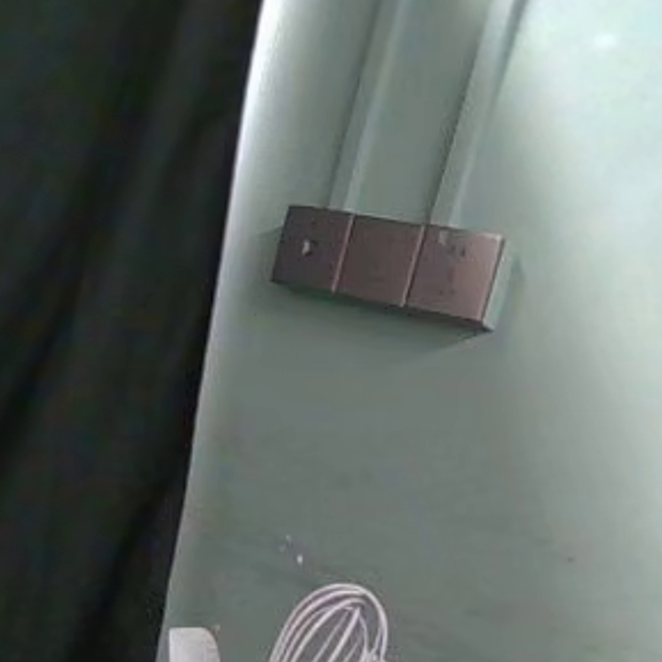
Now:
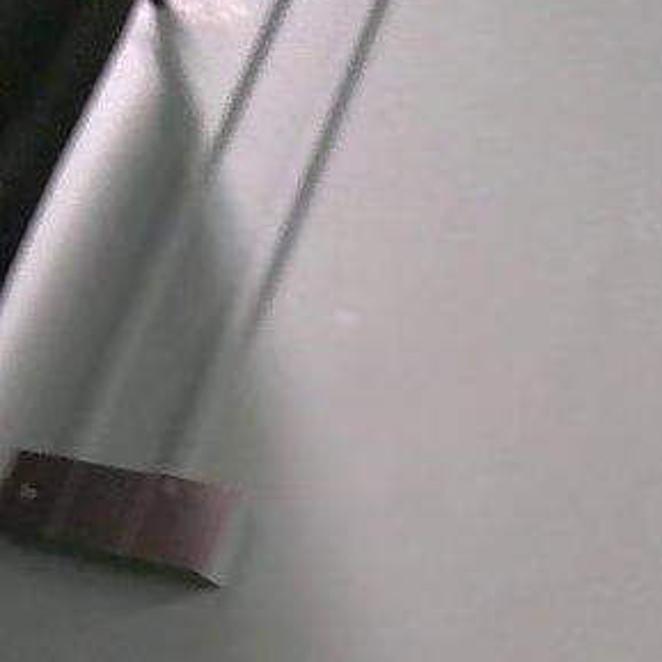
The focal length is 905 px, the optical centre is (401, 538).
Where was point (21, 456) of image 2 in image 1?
[294, 211]
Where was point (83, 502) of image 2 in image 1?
[361, 255]
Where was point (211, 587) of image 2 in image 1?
[485, 331]
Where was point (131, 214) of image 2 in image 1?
out of view
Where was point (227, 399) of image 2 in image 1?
[485, 139]
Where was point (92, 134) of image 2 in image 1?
out of view
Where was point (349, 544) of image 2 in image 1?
[616, 286]
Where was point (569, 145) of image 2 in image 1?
out of view
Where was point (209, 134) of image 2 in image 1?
out of view
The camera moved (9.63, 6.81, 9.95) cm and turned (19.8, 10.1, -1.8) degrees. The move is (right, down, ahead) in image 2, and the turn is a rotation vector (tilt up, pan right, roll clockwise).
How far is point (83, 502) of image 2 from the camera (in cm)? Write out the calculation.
Same point in image 1: (361, 255)
Lens distortion: small
Without the rotation = (361, 255) rotated by (-19.8, -10.1, 1.8) degrees = (206, 571)
Disparity in x = 206 - 83 = 123 px
Pixels from centre = 206 - 401 = -195 px
Depth = (focal length × move right - pixels from centre × move ahead) / disparity = (905 × 9.63 - (-195) × 9.95) / 123 = (8715.15 - (-1940.25)) / 123 = 10655.4 / 123 = 86.6 cm
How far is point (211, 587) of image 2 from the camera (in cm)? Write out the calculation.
Same point in image 1: (485, 331)
Lens distortion: small
Without the rotation = (485, 331) rotated by (-19.8, -10.1, 1.8) degrees = (325, 649)
Disparity in x = 325 - 211 = 114 px
Pixels from centre = 325 - 401 = -76 px
Depth = (focal length × move right - pixels from centre × move ahead) / disparity = (905 × 9.63 - (-76) × 9.95) / 114 = (8715.15 - (-756.2)) / 114 = 9471.35 / 114 = 83.1 cm
